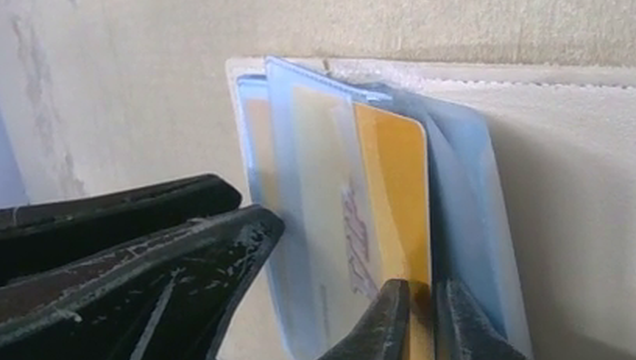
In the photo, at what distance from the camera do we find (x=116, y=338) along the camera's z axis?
6.75 inches

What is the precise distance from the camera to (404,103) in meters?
0.147

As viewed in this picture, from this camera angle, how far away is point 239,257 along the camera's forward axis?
193 millimetres

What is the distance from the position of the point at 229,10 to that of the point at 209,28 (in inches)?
0.75

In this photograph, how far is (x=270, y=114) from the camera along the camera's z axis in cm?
19.6

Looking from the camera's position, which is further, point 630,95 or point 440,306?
point 440,306

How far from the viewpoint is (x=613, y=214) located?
0.371ft

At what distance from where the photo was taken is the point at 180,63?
10.51 inches

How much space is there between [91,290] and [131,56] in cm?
17.0

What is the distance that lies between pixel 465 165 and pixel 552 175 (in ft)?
0.057

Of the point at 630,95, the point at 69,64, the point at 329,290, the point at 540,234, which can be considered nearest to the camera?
the point at 630,95

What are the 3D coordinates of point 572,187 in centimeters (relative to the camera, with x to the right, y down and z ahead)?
(4.7, 0.1, 12.0)

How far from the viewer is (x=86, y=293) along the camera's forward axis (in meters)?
0.163

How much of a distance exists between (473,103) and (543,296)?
4.2 centimetres

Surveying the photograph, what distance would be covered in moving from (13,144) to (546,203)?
2.055 feet

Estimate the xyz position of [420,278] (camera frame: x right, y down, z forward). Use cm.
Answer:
(2.3, 2.2, 14.7)

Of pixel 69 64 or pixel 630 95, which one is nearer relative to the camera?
pixel 630 95

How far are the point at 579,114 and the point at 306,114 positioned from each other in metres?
0.079

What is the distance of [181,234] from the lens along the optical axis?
0.599ft

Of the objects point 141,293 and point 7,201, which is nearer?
point 141,293

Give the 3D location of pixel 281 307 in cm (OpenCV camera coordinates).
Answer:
(-1.1, 4.3, 22.9)

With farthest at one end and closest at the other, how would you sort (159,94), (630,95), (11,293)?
1. (159,94)
2. (11,293)
3. (630,95)

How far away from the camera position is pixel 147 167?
0.340 m
